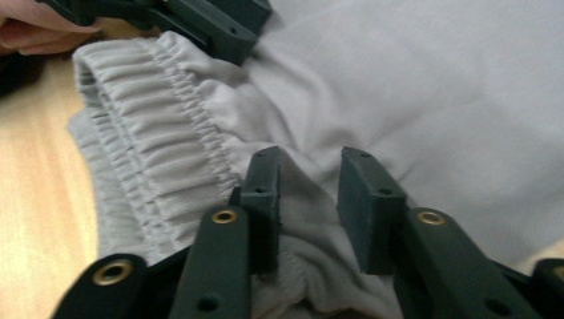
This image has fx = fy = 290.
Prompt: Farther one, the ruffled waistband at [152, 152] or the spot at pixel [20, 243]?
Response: the spot at pixel [20, 243]

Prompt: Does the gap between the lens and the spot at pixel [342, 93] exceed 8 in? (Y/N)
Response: N

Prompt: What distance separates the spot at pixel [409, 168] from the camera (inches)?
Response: 4.7 in

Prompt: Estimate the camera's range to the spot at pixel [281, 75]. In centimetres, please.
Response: 16.3 cm

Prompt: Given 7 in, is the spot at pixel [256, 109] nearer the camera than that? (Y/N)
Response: Y

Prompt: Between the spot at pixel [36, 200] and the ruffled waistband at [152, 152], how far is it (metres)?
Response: 0.104 m

